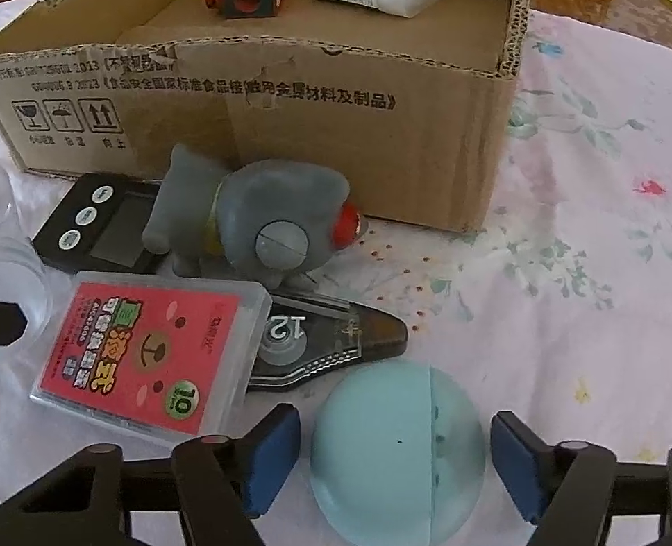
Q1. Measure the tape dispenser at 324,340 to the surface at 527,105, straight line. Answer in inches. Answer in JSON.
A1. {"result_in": 7.1}

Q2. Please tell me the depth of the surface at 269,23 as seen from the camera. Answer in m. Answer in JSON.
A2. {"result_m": 0.299}

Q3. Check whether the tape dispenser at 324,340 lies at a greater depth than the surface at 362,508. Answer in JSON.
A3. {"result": true}

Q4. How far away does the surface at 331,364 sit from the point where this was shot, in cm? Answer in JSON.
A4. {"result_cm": 16.9}

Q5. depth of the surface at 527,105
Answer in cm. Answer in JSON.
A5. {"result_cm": 26.0}

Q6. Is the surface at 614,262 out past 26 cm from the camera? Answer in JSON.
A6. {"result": false}

